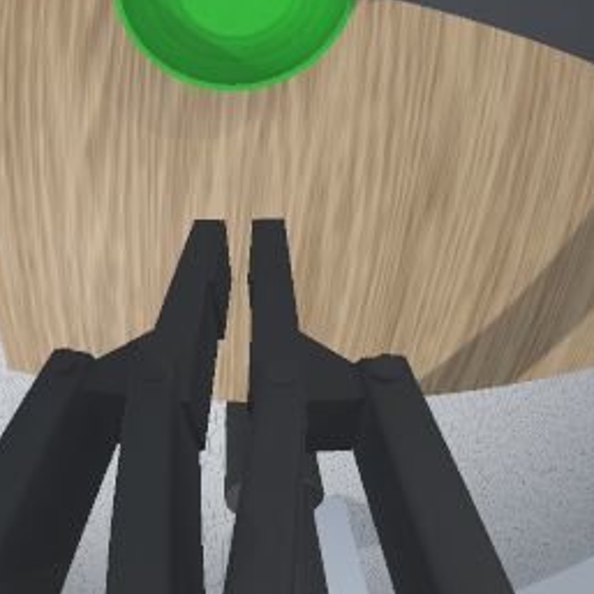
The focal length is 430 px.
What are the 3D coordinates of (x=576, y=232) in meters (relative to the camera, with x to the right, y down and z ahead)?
(0.221, -0.037, 0.289)

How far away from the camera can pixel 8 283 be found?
257 mm

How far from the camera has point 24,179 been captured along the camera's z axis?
22.1cm

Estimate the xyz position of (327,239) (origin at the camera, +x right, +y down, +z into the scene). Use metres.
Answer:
(0.019, -0.036, 0.263)

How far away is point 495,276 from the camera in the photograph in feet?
0.973

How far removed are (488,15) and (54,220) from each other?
300 millimetres

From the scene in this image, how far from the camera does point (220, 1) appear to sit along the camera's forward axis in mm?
179

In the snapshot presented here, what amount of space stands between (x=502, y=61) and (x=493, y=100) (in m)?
0.026

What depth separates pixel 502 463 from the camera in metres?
1.758

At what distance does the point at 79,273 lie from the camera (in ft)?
0.846

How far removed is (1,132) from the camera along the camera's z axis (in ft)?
0.669

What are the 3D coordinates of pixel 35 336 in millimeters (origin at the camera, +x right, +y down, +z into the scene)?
(-191, 41, 281)

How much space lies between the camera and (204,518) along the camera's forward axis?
1.679 meters

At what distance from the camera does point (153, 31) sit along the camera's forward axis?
16.9 centimetres
